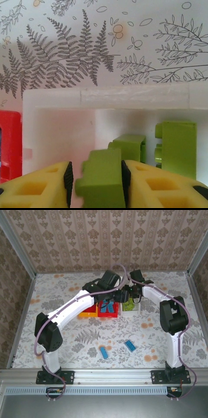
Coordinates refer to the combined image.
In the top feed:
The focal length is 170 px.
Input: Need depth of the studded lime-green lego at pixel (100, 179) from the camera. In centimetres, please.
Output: The studded lime-green lego at pixel (100, 179) sits about 7.9 cm away.
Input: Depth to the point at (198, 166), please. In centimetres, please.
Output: About 13.0 cm from the camera.
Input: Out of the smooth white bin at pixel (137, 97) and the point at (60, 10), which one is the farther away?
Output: The point at (60, 10) is the more distant one.
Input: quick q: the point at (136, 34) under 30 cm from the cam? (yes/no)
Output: yes
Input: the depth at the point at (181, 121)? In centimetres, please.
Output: Approximately 10.5 cm.
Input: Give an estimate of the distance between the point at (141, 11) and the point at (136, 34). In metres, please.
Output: Roughly 0.020 m.
